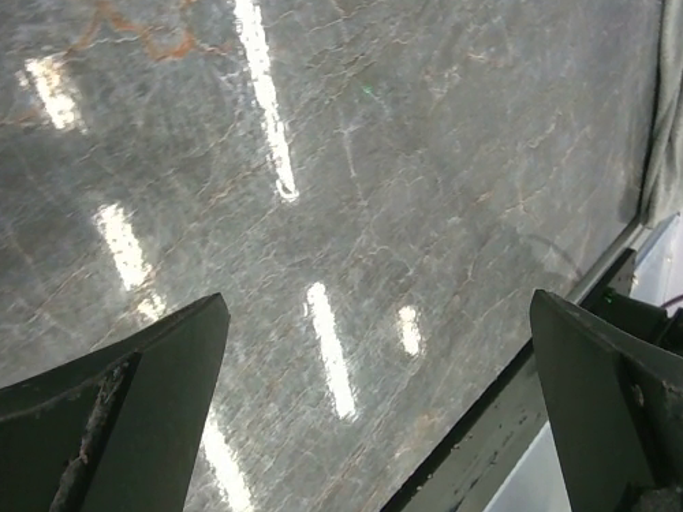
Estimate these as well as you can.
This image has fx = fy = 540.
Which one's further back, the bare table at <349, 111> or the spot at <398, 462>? The spot at <398, 462>
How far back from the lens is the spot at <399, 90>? 24.4 cm
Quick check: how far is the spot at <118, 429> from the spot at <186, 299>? 10.7 cm
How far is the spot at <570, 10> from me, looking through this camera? 33.8 cm
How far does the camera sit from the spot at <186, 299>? 19.7 cm
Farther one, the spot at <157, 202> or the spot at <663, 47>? The spot at <663, 47>
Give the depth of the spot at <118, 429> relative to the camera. 9.3 cm
